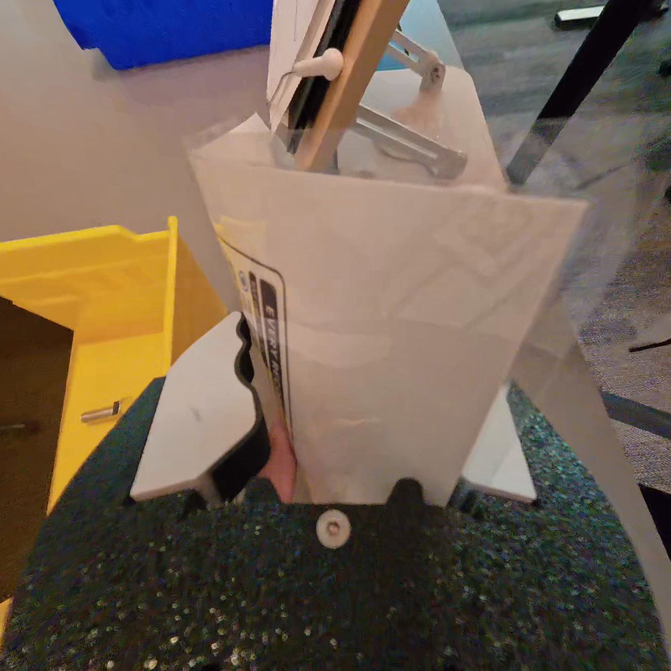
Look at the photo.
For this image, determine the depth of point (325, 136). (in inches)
5.6in.
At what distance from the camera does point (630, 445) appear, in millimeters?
840mm.
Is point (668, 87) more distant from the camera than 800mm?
Yes.
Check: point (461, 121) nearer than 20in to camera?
Yes.
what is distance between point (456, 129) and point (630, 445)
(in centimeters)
107.1cm.
